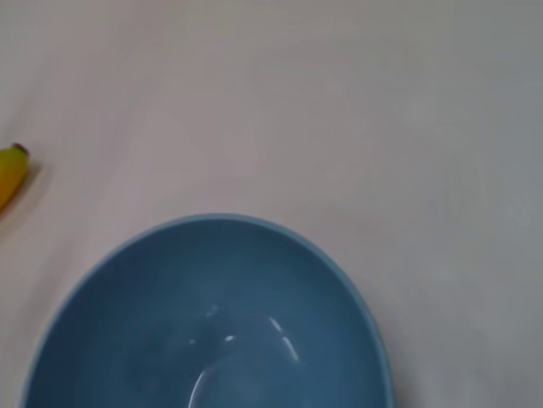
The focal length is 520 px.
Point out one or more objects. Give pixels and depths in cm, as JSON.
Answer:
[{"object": "bowl", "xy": [211, 324], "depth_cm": 25.0}]

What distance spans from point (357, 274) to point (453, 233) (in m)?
0.054

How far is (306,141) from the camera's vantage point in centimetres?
31.0

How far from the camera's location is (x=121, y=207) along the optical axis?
319 mm

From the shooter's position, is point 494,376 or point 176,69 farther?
point 176,69

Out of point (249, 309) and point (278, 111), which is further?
point (278, 111)

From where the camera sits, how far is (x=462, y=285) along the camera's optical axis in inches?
10.06

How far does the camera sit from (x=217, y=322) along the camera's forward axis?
250 mm

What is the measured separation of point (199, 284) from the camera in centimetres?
23.9

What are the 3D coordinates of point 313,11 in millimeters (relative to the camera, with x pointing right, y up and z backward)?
(29, 130, -353)

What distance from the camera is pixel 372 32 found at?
1.100 feet

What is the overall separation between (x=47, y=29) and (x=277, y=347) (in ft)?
0.999

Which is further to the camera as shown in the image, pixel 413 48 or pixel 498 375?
pixel 413 48

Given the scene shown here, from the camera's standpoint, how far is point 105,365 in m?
0.230

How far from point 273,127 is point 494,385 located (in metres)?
0.183

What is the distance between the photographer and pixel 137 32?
37.8 centimetres

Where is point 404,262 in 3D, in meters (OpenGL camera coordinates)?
(0.068, -0.030, -0.266)

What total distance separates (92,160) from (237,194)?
0.103m
